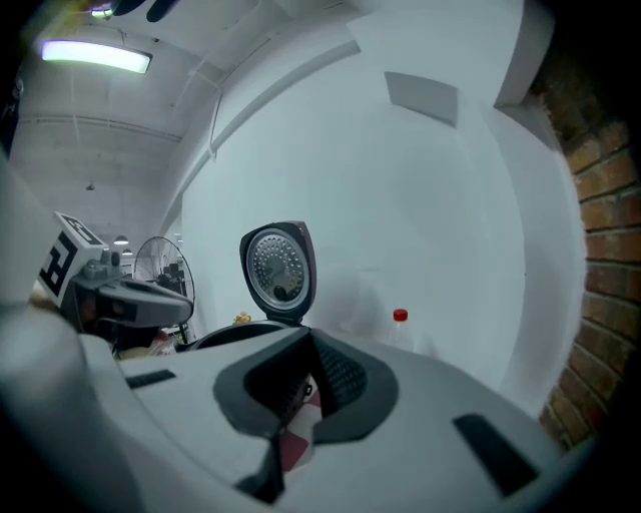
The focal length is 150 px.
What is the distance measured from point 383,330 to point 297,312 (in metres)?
0.286

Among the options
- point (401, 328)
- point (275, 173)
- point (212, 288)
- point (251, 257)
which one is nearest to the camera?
point (401, 328)

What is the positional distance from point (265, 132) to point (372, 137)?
59.7 centimetres

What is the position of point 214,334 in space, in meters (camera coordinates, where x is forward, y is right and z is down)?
(0.340, -0.267, 0.211)

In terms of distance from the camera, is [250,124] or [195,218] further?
[195,218]

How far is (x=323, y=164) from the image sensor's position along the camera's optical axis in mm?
520

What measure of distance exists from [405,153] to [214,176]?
4.109 ft

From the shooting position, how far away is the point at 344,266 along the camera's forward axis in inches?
19.69

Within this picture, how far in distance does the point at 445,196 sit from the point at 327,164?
40.7 cm

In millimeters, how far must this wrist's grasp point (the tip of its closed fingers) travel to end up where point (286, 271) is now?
298

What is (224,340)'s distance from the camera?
35.4 centimetres

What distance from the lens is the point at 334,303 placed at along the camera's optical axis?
1.714 feet

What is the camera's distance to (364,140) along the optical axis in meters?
0.434

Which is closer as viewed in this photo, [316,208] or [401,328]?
[401,328]

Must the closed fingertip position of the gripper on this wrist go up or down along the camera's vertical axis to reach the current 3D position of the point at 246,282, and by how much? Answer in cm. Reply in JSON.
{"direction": "down", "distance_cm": 3.1}

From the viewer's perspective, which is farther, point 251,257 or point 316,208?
point 316,208

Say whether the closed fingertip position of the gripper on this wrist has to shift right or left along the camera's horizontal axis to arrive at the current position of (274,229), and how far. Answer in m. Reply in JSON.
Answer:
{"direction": "left", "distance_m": 0.094}

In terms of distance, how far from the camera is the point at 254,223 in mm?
724

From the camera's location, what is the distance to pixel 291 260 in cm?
38.2

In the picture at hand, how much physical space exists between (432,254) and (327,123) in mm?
618

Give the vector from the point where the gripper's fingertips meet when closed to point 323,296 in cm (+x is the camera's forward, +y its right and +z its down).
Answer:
(43.7, 4.1, 9.3)

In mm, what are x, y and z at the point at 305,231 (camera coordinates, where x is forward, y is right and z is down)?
(345, -18, -56)

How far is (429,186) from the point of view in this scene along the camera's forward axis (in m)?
0.350

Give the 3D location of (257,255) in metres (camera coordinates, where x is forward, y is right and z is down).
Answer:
(0.441, -0.168, -0.001)

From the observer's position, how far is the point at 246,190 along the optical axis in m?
0.755

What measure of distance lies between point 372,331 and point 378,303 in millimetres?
101

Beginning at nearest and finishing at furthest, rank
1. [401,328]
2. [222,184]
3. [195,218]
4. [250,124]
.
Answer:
[401,328] → [250,124] → [222,184] → [195,218]
